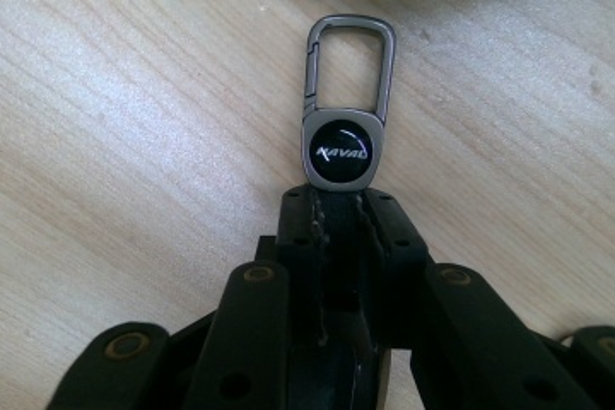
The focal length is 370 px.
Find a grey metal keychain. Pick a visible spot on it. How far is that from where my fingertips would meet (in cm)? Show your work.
Where the fingertips would meet: at (334, 226), depth ≈ 11.2 cm
Grey metal keychain: at (342, 132), depth ≈ 7.9 cm
Ahead = object depth - fingertip depth = 7.9 - 11.2 = -3.3 cm
Right of the fingertips ≈ -0.1 cm
Down from the fingertips ≈ -2.2 cm
Total distance = √(ahead² + right² + down²) = √((-3.3)² + (-0.1)² + (-2.2)²) = 4.0 cm
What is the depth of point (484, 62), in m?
0.095
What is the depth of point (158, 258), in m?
0.113
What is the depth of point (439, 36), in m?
0.093
